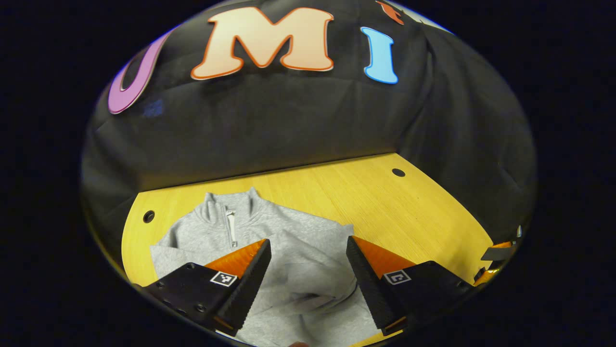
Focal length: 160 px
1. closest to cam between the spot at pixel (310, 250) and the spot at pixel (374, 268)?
The spot at pixel (374, 268).
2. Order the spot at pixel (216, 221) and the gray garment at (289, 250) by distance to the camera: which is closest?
The gray garment at (289, 250).
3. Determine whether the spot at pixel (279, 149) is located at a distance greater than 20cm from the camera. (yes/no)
Yes.
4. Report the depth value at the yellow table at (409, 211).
35.4cm.
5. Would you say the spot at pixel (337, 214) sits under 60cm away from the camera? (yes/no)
Yes.
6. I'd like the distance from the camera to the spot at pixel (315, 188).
41.4cm.
